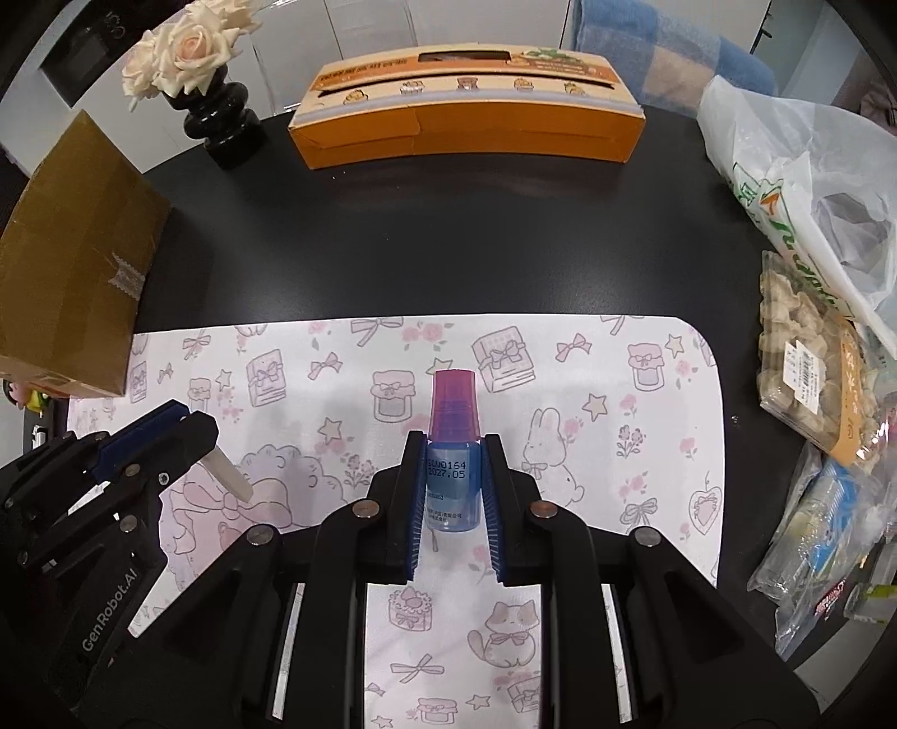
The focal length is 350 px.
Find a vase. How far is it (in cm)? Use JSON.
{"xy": [219, 117], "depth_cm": 25.9}
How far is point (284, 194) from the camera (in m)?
0.306
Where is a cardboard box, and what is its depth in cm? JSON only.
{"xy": [468, 97], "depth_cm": 23.5}
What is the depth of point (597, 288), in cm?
25.0
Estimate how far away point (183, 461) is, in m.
0.099
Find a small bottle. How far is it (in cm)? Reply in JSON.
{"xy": [453, 446], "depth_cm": 11.0}
